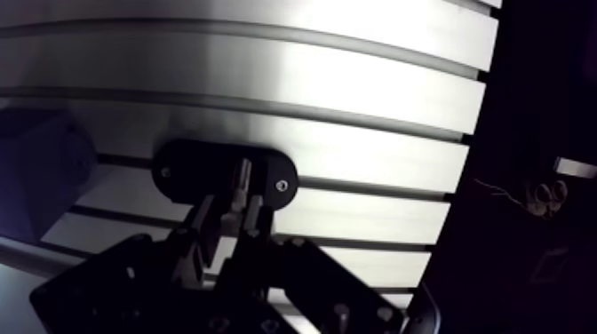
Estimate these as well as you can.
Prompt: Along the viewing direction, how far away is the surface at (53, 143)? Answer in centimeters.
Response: 19.3 cm.

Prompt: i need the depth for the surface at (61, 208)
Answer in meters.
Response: Its depth is about 0.210 m.

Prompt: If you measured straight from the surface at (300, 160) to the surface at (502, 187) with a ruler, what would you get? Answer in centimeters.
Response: Somewhere around 149.7 cm.

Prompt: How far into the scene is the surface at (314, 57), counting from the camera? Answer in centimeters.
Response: Its depth is about 20.7 cm.

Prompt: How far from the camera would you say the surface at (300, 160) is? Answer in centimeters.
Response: I'd say 23.6 cm.

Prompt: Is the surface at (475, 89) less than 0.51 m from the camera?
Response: yep

